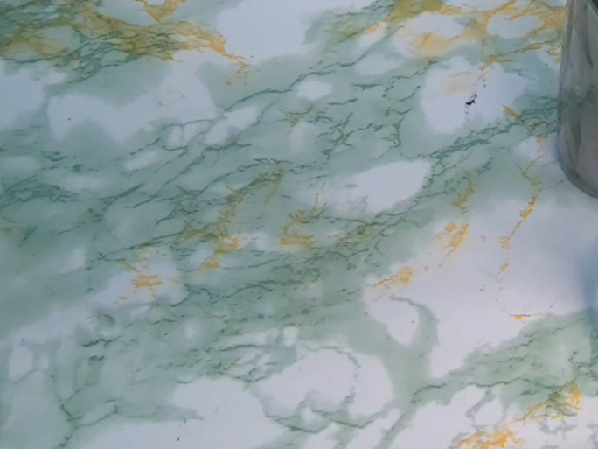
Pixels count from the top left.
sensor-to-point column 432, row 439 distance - 10.5 inches
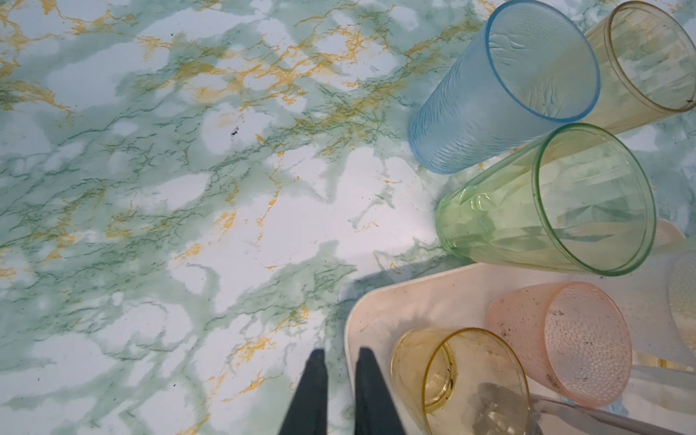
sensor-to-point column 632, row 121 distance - 10.1 inches
